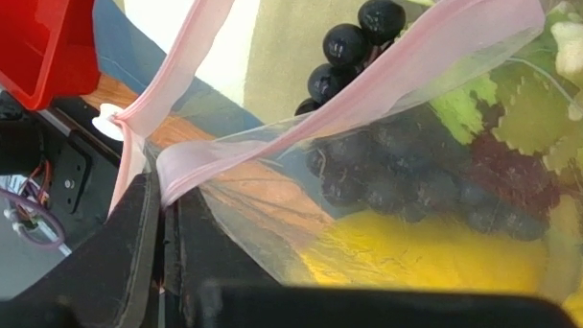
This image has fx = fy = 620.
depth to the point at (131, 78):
20.3 inches
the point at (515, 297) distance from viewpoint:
1.5 inches
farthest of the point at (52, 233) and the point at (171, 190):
the point at (52, 233)
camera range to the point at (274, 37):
12.4 inches
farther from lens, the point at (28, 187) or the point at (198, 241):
the point at (28, 187)
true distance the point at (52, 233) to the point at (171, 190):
24.0 inches
